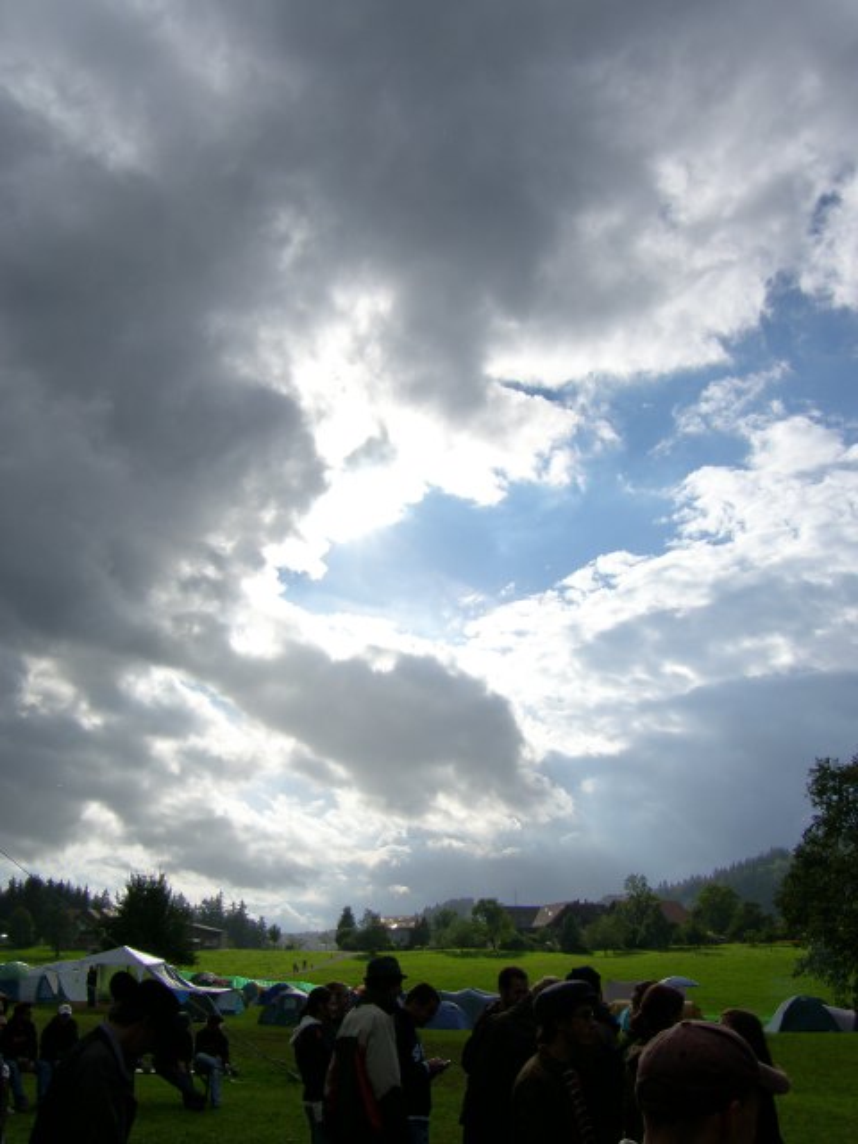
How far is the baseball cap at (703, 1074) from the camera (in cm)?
151.0
